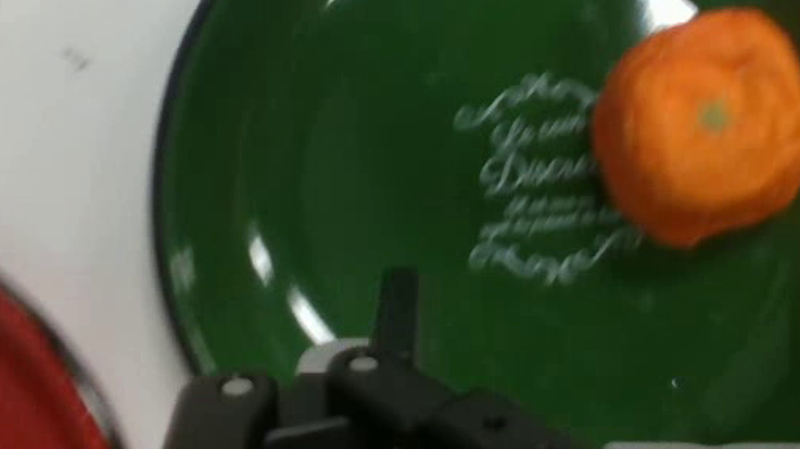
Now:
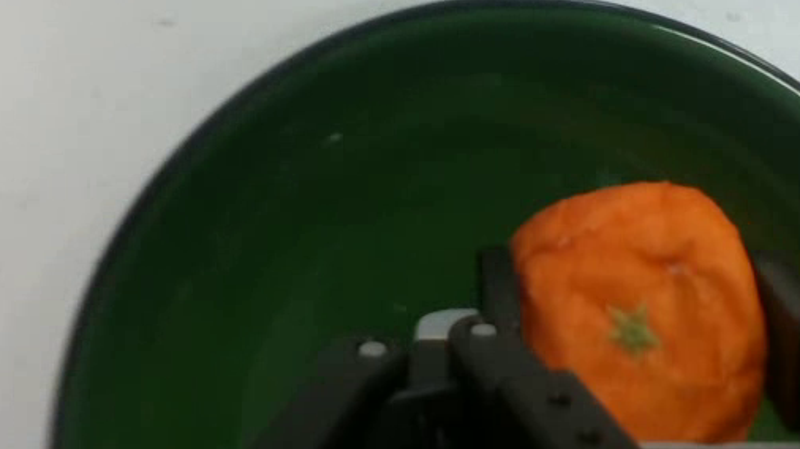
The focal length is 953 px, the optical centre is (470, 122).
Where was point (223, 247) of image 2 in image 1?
[284, 26]
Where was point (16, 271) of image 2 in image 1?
[112, 60]
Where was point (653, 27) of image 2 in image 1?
out of view
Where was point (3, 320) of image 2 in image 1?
[105, 100]
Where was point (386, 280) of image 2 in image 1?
[421, 54]
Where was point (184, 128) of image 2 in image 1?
out of view
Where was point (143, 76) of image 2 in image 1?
out of view
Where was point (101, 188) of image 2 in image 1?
out of view
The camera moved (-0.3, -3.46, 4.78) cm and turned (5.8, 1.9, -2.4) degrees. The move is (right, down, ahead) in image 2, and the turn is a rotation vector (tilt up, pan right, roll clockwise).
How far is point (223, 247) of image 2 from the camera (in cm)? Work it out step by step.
Same point in image 1: (284, 26)
Lens distortion: small
Corrected for the turn = (284, 26) rotated by (-5.8, -1.9, 2.4) degrees = (254, 114)
Parallax in y = 114 - 247 = -133 px
Pixels from centre = 114 - 122 = -8 px
Depth = (focal length * move down - pixels from centre * move ahead) / parallax = (953 * (-3.46) - (-8) * 4.78) / (-133) = (-3297.38 - (-38.24)) / (-133) = -3259.14 / (-133) = 24.5 cm
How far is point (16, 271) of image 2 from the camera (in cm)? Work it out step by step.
Same point in image 1: (112, 60)
Lens distortion: small
Corrected for the turn = (112, 60) rotated by (-5.8, -1.9, 2.4) degrees = (77, 141)
Parallax in y = 141 - 271 = -130 px
Pixels from centre = 141 - 122 = 19 px
Depth = (focal length * move down - pixels from centre * move ahead) / parallax = (953 * (-3.46) - 19 * 4.78) / (-130) = (-3297.38 - 90.82) / (-130) = -3388.2 / (-130) = 26.1 cm
